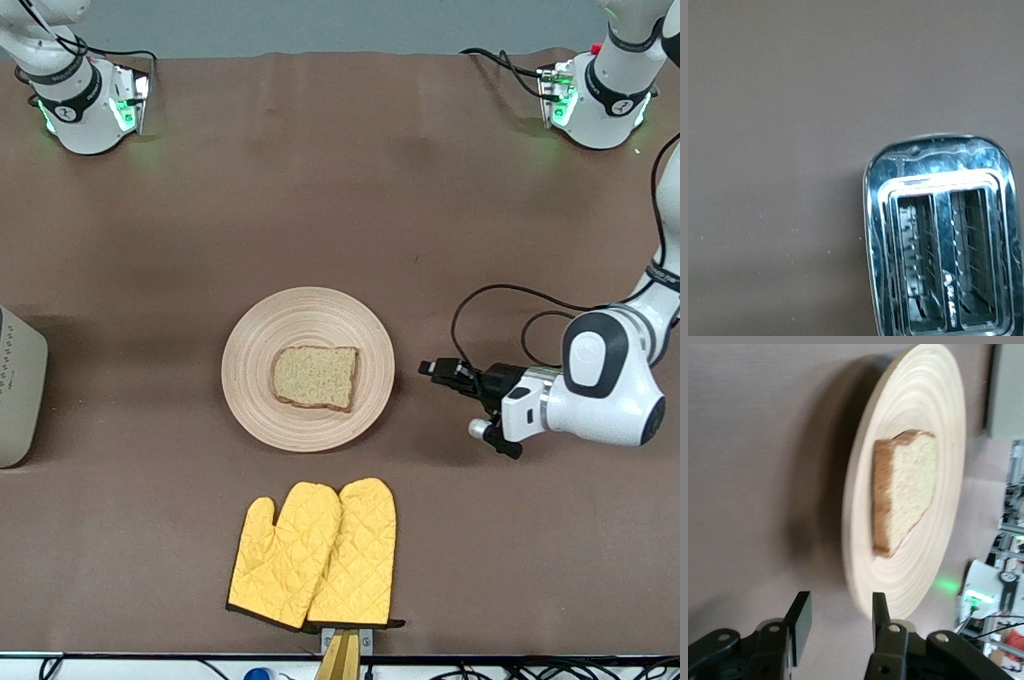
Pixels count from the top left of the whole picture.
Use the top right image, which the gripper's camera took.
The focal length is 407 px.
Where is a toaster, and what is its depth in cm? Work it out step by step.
Pixel: (943, 255)
Opposite edges: (869, 266), (1022, 250)
Size in the image = √((1022 - 869)² + (266 - 250)²) = 154 px
Real size ≈ 15.5 cm
Depth = focal length · real size / size in the image = 407 · 15.5 / 154 = 41.0 cm
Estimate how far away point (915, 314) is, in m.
0.475
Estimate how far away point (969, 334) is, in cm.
40.5
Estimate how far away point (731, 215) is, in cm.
57.4
